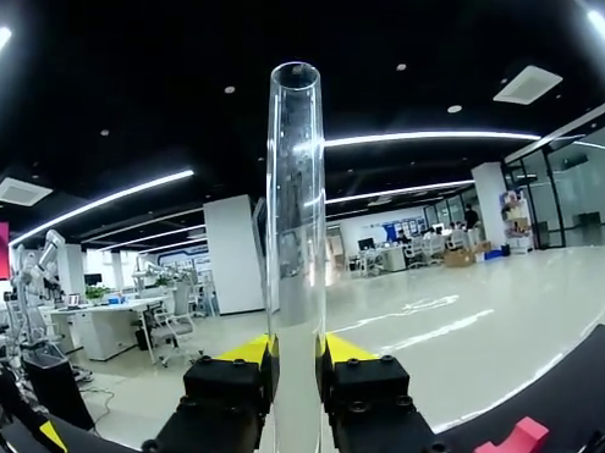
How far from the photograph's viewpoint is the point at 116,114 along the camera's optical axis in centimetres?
196.8

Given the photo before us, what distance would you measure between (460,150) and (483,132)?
95.5 centimetres

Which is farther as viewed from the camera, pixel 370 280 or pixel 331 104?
pixel 370 280

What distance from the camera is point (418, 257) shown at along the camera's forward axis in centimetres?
586.9

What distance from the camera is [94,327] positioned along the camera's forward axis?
2418mm

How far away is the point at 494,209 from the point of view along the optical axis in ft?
16.780

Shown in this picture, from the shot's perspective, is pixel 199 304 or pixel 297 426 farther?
pixel 199 304

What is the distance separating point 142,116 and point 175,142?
666 millimetres

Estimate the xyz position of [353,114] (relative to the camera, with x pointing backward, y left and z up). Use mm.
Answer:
(-3194, -681, 1517)

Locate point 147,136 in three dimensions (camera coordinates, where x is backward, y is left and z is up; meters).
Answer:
(-2.513, 1.815, 1.093)

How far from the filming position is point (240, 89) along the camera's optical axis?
2336 millimetres

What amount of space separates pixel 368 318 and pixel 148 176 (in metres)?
3.768

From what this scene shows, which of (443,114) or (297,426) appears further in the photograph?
(443,114)

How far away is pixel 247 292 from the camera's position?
4.910m

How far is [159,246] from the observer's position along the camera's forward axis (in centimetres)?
541.4

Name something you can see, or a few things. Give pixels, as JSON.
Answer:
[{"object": "small pink block", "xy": [509, 451]}, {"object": "clear glass test tube", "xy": [296, 264]}]

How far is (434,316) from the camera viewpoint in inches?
107.95

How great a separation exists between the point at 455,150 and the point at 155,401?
20.573 feet
